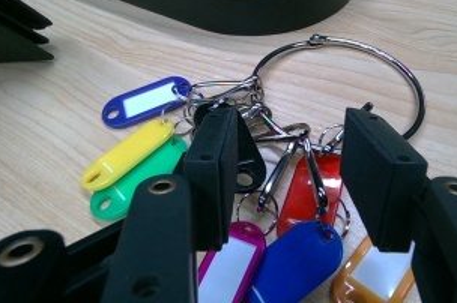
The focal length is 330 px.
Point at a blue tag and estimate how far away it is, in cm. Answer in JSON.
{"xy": [139, 104], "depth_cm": 16.7}
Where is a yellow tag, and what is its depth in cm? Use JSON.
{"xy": [115, 164], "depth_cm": 14.2}
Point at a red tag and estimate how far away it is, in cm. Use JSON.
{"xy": [298, 209], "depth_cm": 12.9}
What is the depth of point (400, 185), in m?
0.073
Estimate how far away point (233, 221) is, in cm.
13.2
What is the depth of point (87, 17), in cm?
21.9
